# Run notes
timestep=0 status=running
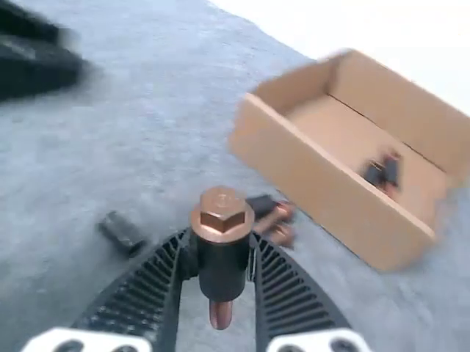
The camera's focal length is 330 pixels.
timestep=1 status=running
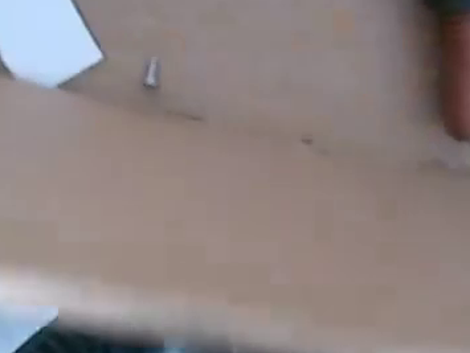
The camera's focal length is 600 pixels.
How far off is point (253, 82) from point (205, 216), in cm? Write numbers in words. Five centimetres
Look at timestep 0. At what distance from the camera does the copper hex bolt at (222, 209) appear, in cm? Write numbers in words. Eleven centimetres
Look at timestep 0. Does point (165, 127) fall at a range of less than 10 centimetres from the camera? No
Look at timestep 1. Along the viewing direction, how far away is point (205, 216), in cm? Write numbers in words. Eight centimetres
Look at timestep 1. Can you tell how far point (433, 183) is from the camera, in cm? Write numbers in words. Eleven centimetres
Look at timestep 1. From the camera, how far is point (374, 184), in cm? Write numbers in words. Ten centimetres
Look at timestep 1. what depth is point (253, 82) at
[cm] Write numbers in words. Twelve centimetres
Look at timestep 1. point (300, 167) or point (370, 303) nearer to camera Point (370, 303)
